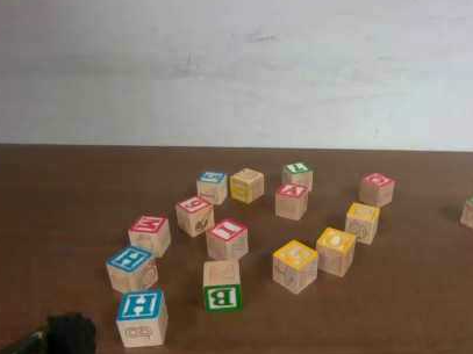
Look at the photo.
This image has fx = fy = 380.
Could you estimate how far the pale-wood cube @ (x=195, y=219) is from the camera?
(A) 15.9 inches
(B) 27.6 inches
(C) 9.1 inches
(A)
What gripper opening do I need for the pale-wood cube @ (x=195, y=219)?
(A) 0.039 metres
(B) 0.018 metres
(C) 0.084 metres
(A)
